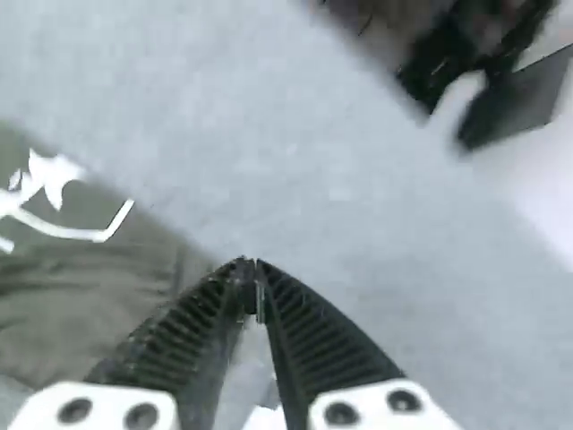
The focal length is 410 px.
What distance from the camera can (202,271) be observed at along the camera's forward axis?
26.5cm

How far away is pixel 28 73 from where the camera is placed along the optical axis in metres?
0.269

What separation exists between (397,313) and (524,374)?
0.452 ft

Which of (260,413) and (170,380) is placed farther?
(260,413)

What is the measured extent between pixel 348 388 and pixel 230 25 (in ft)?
0.941

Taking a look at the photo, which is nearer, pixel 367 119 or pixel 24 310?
pixel 24 310

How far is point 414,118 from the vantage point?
34.2cm

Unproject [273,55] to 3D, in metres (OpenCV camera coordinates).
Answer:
(-0.006, -0.118, 0.310)

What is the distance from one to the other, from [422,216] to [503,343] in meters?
0.132

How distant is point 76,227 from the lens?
25.4cm

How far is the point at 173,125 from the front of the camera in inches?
11.10

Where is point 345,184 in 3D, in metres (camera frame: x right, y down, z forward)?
(0.050, -0.020, 0.317)

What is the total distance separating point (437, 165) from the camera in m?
0.344

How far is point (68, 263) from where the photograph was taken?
0.780 ft

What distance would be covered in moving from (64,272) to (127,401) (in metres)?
0.189

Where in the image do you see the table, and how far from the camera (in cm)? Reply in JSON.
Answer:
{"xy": [312, 162], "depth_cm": 31.0}

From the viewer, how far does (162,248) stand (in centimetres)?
24.6

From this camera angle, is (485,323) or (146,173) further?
(485,323)
